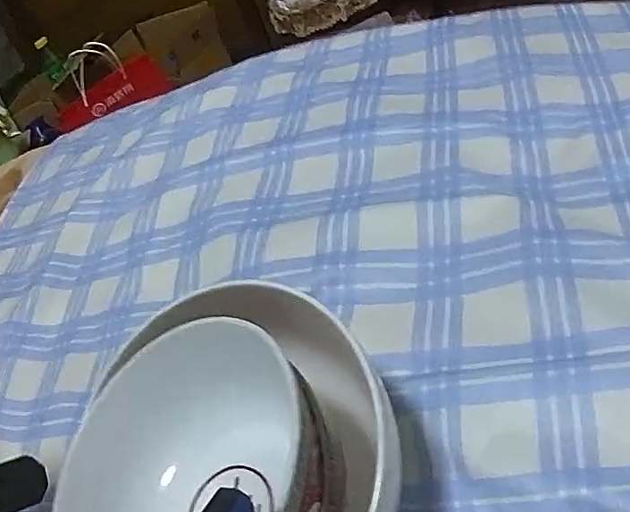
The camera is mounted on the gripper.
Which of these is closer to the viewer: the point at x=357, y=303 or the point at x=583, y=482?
the point at x=583, y=482
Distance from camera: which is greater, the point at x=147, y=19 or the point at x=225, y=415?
the point at x=147, y=19
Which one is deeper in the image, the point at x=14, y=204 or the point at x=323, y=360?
the point at x=14, y=204
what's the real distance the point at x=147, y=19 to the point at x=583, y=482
around 152.5 cm
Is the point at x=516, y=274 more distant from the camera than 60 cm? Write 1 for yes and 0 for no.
0
